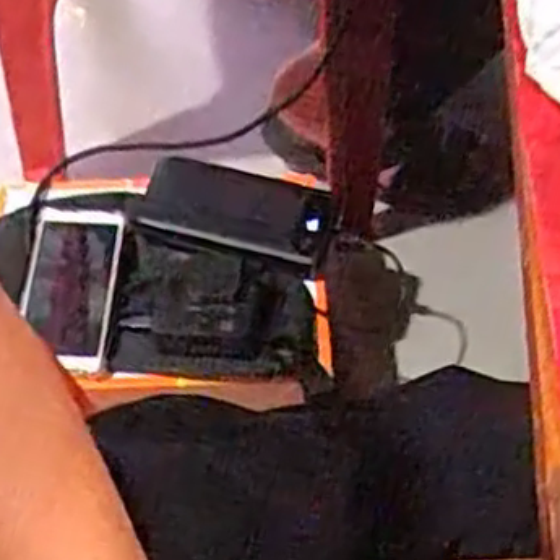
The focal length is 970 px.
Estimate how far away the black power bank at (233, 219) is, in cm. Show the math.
Edges: (146, 188), (330, 234)
True span ≈ 15.3 cm
Span in the image = √((330 - 146)² + (234 - 188)²) = 190 px
Depth = focal length × true span / span in the image = 970 × 15.3 / 190 = 78.1 cm
